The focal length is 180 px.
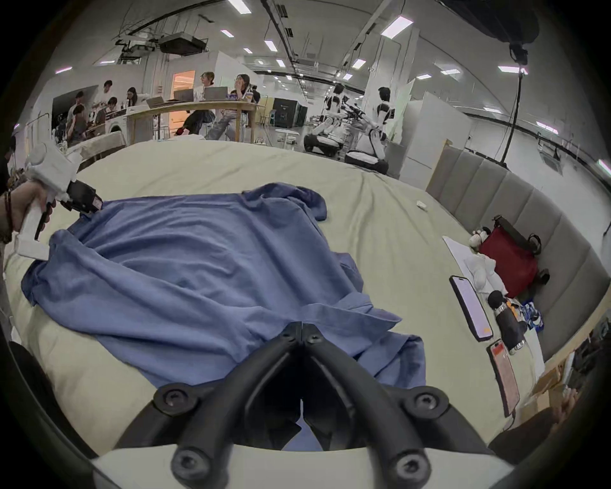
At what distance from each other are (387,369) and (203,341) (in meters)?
0.166

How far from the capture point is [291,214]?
0.945 feet

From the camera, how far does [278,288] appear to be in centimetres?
20.9

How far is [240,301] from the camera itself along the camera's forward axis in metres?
0.184

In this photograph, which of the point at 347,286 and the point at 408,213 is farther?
the point at 408,213

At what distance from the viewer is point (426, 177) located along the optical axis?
2504mm

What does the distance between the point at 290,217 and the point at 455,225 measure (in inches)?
28.80

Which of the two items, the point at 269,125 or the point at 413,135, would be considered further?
the point at 269,125

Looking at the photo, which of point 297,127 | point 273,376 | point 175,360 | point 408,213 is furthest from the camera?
point 297,127

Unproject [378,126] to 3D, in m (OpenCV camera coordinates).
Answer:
(1.053, -1.719, 2.136)

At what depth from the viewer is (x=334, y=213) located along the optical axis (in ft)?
1.320

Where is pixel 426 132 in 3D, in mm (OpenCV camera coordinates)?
(1902, -1772, 2072)

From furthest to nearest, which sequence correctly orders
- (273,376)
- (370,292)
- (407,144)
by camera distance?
(407,144) → (370,292) → (273,376)

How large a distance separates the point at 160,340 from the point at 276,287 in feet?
0.457

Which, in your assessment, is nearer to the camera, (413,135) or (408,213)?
(408,213)

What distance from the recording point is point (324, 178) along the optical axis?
1.937 ft

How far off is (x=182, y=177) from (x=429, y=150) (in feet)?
10.689

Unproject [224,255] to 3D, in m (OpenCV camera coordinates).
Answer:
(-0.105, 0.013, 0.220)

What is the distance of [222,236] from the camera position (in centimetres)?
24.9

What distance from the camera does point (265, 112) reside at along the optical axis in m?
5.945

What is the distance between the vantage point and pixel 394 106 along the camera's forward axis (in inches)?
80.23

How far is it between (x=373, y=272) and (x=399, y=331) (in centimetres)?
10.6

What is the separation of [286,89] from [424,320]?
8.797 meters
